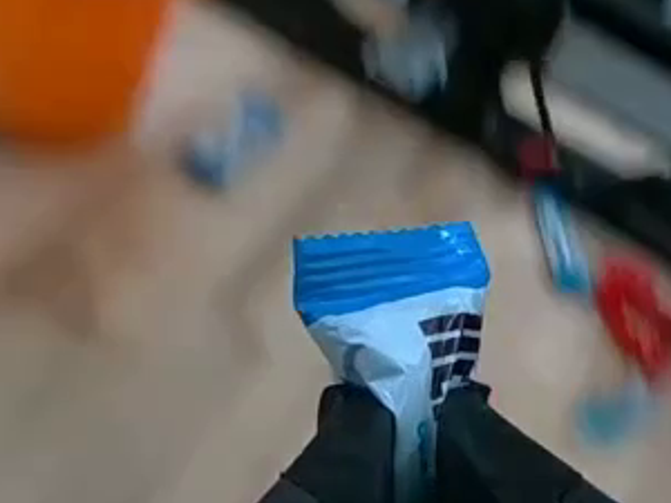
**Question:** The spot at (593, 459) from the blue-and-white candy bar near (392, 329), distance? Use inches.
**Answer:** around 14.3 inches

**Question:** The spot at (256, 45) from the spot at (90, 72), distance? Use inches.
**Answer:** around 8.2 inches

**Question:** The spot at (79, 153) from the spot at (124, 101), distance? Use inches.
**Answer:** around 1.6 inches

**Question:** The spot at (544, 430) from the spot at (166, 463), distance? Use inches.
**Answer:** around 8.6 inches

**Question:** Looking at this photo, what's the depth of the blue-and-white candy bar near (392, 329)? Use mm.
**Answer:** around 100 millimetres

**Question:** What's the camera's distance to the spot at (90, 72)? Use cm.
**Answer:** around 41.7 centimetres

